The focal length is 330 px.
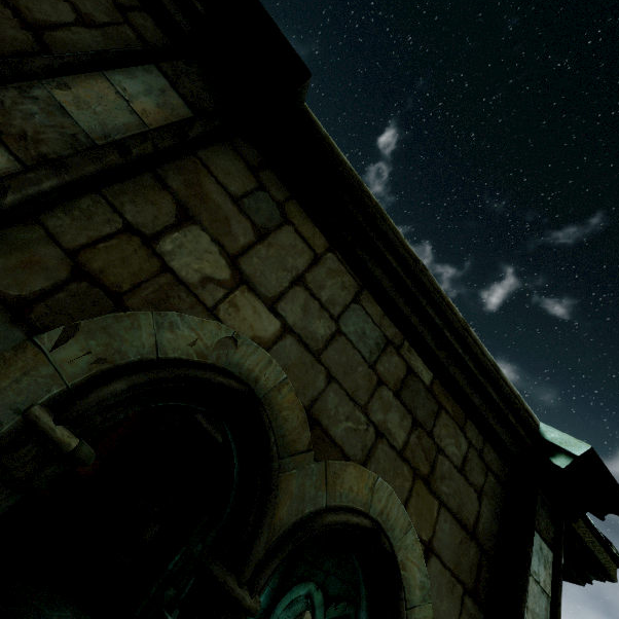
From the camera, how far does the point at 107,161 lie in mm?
1434

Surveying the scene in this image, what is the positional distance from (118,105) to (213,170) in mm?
529

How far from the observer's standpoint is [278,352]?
1.83 m

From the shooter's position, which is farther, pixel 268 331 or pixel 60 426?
pixel 268 331

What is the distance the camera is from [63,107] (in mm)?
1412

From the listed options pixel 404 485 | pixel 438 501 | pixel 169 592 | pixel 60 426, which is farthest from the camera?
pixel 169 592

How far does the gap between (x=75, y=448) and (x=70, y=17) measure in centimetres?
212

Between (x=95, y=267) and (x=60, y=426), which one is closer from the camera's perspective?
(x=60, y=426)

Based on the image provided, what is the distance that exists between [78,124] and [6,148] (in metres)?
0.30

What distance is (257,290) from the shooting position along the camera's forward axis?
187 centimetres

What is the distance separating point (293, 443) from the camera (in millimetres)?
1717

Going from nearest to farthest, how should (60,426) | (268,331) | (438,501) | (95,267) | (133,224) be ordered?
(60,426) → (95,267) → (133,224) → (268,331) → (438,501)

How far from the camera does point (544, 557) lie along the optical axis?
2.41 meters

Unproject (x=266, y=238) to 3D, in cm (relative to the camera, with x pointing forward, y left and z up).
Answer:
(203, 26, 44)

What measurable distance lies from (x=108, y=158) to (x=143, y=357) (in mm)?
877

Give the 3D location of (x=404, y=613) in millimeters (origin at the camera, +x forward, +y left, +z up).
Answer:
(1769, -508, -1621)

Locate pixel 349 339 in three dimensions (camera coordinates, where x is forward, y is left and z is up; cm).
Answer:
(218, -26, -20)

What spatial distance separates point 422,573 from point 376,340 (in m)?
1.39

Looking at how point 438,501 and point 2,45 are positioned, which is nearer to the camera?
point 2,45

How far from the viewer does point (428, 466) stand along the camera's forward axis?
88.0 inches

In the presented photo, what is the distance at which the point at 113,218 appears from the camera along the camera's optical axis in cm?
153

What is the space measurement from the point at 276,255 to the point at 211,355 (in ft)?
2.45

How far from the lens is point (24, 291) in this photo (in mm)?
1267
